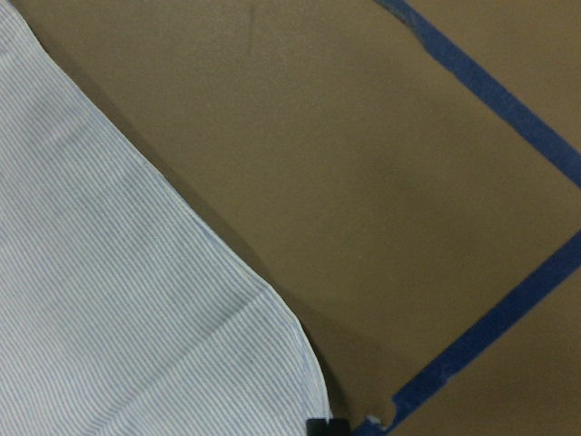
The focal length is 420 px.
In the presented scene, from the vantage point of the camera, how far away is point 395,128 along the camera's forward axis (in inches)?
7.19

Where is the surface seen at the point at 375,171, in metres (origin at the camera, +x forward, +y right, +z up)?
(0.183, 0.037, 0.020)

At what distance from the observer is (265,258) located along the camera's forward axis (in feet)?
0.629

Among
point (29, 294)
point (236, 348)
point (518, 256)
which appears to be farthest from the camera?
point (29, 294)

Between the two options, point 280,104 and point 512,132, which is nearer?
point 512,132

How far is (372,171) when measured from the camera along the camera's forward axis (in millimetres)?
184

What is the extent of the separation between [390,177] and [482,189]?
0.037 meters

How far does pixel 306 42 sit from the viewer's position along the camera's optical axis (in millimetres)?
194

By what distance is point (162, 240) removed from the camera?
0.203m

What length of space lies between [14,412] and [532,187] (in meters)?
0.267

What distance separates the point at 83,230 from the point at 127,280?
36 mm

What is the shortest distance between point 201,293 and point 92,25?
6.00 inches

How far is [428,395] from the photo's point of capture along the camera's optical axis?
0.565ft

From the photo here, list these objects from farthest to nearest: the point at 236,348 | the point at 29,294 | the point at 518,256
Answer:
the point at 29,294, the point at 236,348, the point at 518,256

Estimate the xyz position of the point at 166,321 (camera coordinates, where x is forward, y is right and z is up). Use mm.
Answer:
(198, -59, -49)

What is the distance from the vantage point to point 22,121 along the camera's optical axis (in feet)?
0.738

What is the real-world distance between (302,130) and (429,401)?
12.8 centimetres

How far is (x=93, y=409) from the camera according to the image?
7.95 inches

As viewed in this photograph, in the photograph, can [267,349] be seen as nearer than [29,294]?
Yes

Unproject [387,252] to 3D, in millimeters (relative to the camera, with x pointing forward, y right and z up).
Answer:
(180, 41, -15)

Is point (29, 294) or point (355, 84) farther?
point (29, 294)

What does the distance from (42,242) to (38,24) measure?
0.119 m

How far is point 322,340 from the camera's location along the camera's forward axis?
7.22 inches
